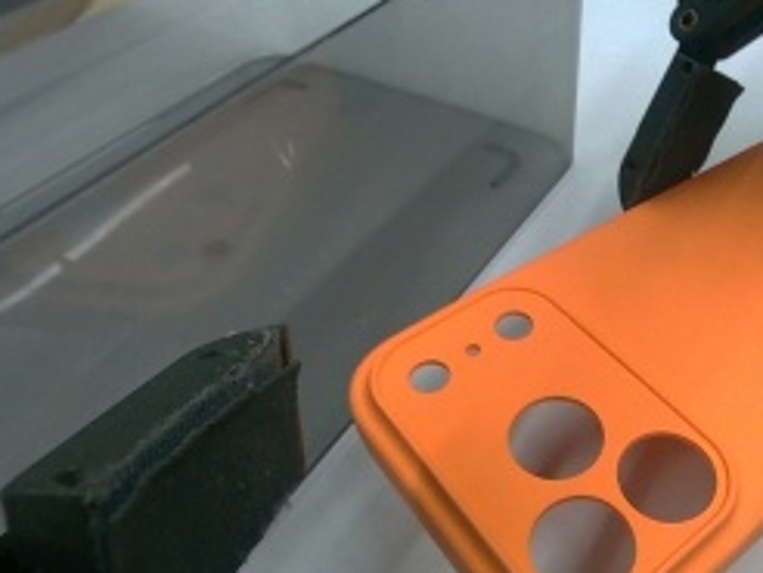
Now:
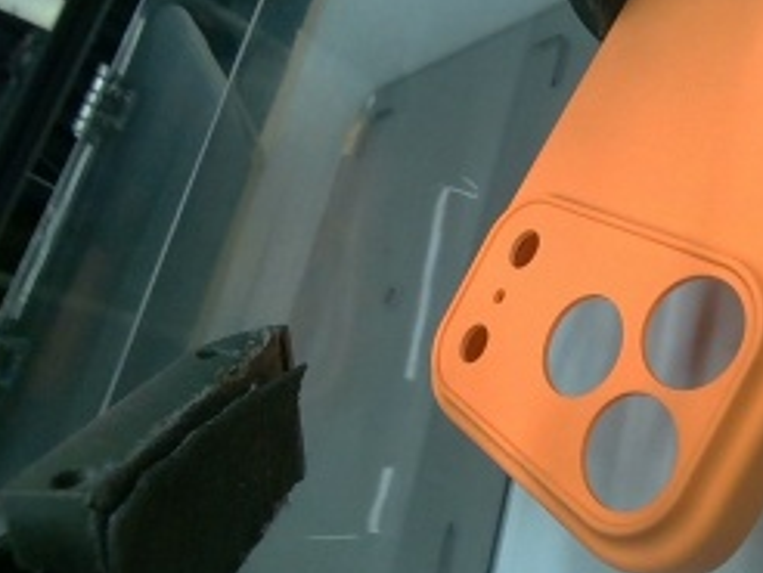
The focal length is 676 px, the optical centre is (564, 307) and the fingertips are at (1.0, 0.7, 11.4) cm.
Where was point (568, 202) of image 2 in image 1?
[569, 313]
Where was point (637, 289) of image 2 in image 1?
[625, 419]
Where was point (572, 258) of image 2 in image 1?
[564, 360]
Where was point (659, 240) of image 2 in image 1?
[654, 390]
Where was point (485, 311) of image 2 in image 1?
[452, 355]
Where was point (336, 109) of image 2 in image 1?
[235, 34]
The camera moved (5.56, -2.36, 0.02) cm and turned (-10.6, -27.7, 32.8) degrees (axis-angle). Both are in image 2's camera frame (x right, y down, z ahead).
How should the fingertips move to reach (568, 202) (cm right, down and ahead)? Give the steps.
In image 1: (569, 313)
Lens distortion: small
Without the rotation = (569, 313) rotated by (10.6, 27.7, -32.8) degrees = (873, 78)
Shift in x = 873 − 568 = 305 px
Pixels from centre = 873 − 564 = 309 px
Depth = (focal length × move right − pixels from centre × move ahead) ÷ shift = (676 × 5.56 − 309 × 0.02) ÷ 305 = (3758.56 − 6.18) ÷ 305 = 3752.38 ÷ 305 = 12.3 cm
Right of the camera = (x − centre x) × depth ÷ focal length = (568 − 564) × 12.3 ÷ 676 = 0.1 cm
Down from the camera = (y − centre y) × depth ÷ focal length = (202 − 307) × 12.3 ÷ 676 = -1.9 cm
Offset = (right, down, depth) − fingertips = (0.1, -1.9, 12.3) − (1.0, 0.7, 11.4) = (-0.9, -2.6, 0.9) cm
Between the fingers? no
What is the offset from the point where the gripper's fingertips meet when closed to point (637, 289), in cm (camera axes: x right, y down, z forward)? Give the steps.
In image 1: (625, 419)
Lens distortion: small
Without the rotation = (625, 419) rotated by (10.6, 27.7, -32.8) degrees = (1006, 141)
Shift in x = 1006 − 637 = 369 px
Pixels from centre = 1006 − 564 = 442 px
Depth = (focal length × move right − pixels from centre × move ahead) ÷ shift = (676 × 5.56 − 442 × 0.02) ÷ 369 = (3758.56 − 8.84) ÷ 369 = 3749.72 ÷ 369 = 10.2 cm
Right of the camera = (x − centre x) × depth ÷ focal length = (637 − 564) × 10.2 ÷ 676 = 1.1 cm
Down from the camera = (y − centre y) × depth ÷ focal length = (289 − 307) × 10.2 ÷ 676 = -0.3 cm
Offset = (right, down, depth) − fingertips = (1.1, -0.3, 10.2) − (1.0, 0.7, 11.4) = (0.1, -1.0, -1.2) cm
Between the fingers? maybe
